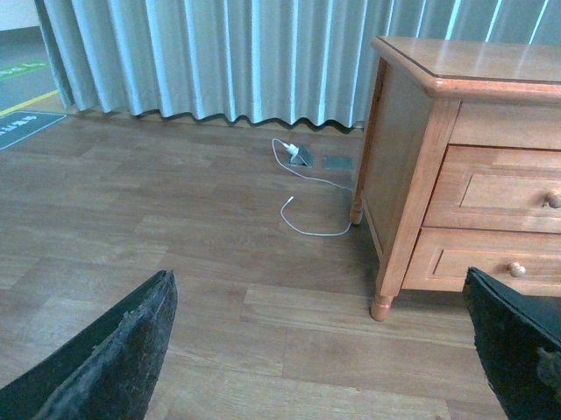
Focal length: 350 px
Input: Which would the camera see as farther away: pixel 176,188 or pixel 301,282? Answer in a sentence.
Output: I think pixel 176,188.
Input: I'd like the distance from the camera to pixel 259,320. In mm, please. Tell me briefly.
Output: 750 mm from the camera.
Input: Is it the case that pixel 26,185 is closer to the camera than pixel 245,69? Yes or no?
Output: yes
